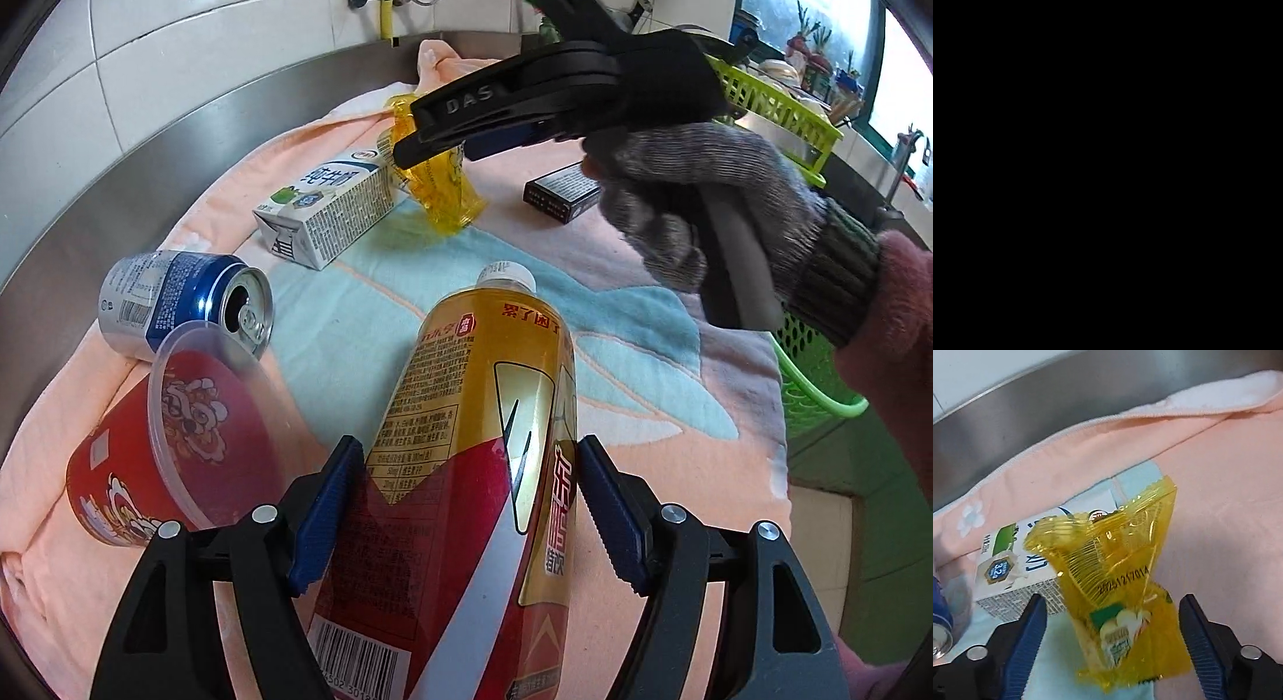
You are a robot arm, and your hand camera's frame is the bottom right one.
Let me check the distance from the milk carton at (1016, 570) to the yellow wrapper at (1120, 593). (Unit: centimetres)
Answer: 9.3
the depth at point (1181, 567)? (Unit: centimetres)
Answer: 18.7
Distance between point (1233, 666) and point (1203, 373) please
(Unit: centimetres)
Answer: 33.5
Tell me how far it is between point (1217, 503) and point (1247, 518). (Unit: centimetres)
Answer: 2.8
